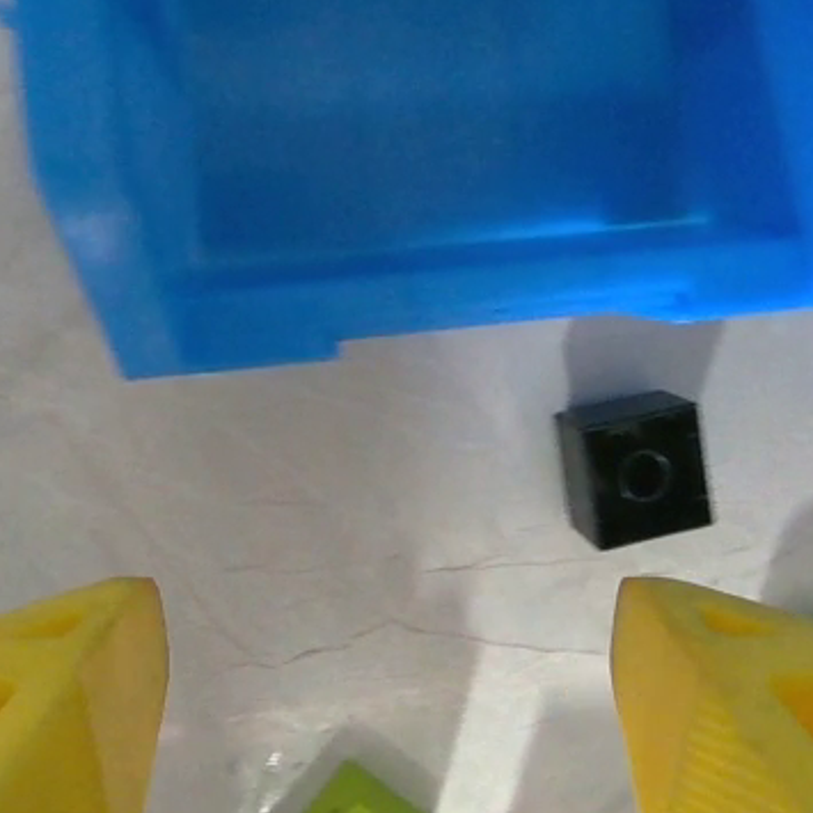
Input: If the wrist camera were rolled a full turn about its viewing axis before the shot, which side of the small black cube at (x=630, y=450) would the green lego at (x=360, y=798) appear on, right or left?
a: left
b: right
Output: a: left
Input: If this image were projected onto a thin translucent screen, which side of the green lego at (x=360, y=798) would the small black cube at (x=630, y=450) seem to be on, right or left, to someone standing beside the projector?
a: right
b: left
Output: a: right
